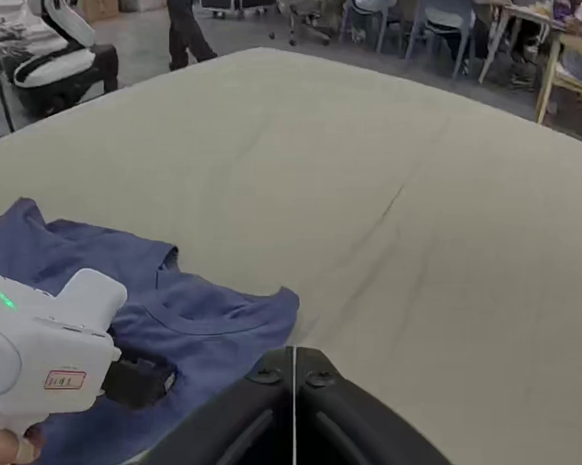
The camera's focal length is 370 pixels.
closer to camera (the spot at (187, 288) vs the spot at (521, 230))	the spot at (187, 288)
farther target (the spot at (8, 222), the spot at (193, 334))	the spot at (8, 222)
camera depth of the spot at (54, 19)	1.76 m
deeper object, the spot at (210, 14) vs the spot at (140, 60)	the spot at (210, 14)
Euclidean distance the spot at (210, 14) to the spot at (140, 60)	2.88 m
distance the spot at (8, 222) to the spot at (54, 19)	2.07 m
